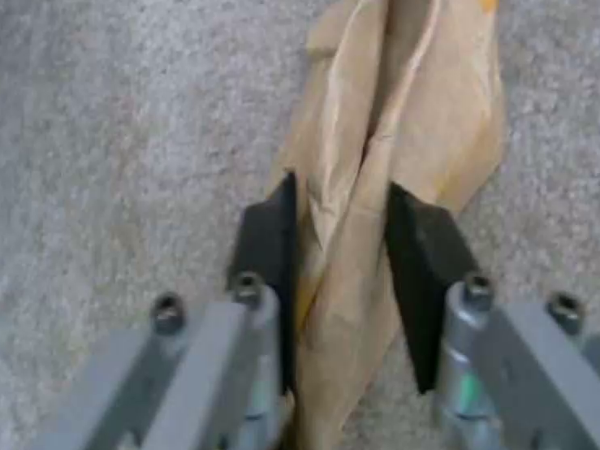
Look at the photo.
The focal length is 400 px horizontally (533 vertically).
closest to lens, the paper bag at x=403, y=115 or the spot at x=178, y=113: paper bag at x=403, y=115
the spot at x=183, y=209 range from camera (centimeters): 19.4
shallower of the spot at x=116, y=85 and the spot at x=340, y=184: spot at x=340, y=184
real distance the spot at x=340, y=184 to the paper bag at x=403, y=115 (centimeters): 3.0
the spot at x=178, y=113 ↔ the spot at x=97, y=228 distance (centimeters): 6.0
